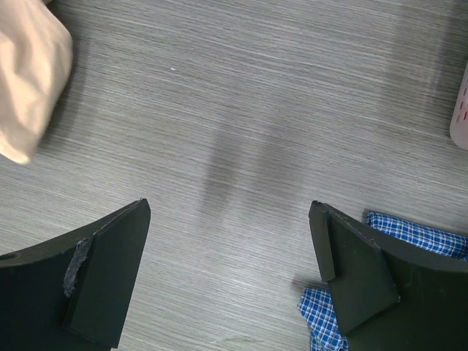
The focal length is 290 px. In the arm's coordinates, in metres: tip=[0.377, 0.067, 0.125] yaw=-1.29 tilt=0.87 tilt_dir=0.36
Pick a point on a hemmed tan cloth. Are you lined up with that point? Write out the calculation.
Hemmed tan cloth: at (36, 50)
Going straight down, the gripper lands at: (242, 194)
Gap right in the image ≈ -0.181 m
Gap up in the image ≈ 0.125 m
Image right, in the arm's axes = (cos(yaw), sin(yaw)) = (cos(-1.29), sin(-1.29)) = (0.277, -0.961)
Image up, in the arm's axes = (-sin(yaw), cos(yaw)) = (0.961, 0.277)
Move = gap right × image right + gap up × image up = -0.181 × (0.277, -0.961) + 0.125 × (0.961, 0.277) = (0.070, 0.209) m
New position = tip + move = (0.377, 0.067) + (0.070, 0.209) = (0.447, 0.276) m
Distance to move = √(0.070² + 0.209²) = 0.220 m
Lined up (within 0.02 m)? 0.220 ≥ 0.02, so no
